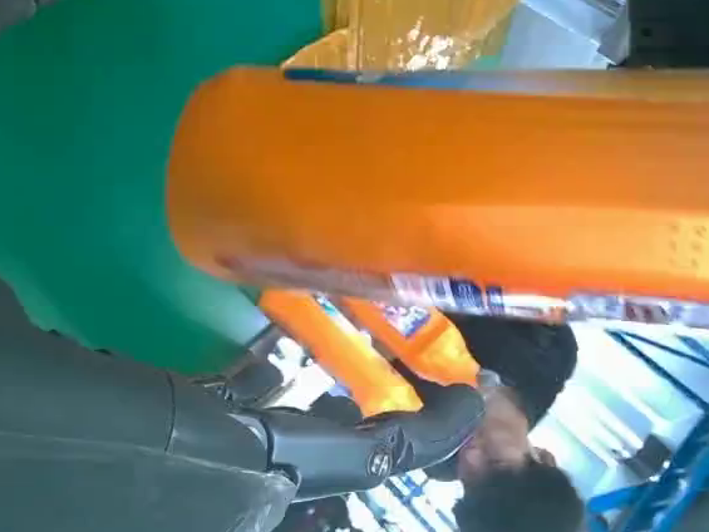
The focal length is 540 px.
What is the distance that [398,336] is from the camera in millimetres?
699

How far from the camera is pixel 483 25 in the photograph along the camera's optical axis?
0.692 meters

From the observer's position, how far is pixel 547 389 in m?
1.090

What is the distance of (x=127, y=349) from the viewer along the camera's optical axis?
58.2 centimetres

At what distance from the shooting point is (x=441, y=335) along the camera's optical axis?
692 mm

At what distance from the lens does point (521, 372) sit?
1.084 metres

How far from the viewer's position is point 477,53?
29.11 inches

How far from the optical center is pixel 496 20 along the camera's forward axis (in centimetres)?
71.0

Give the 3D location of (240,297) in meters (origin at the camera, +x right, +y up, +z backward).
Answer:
(-0.148, -0.041, -0.699)

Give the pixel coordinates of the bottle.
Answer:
[516,191]
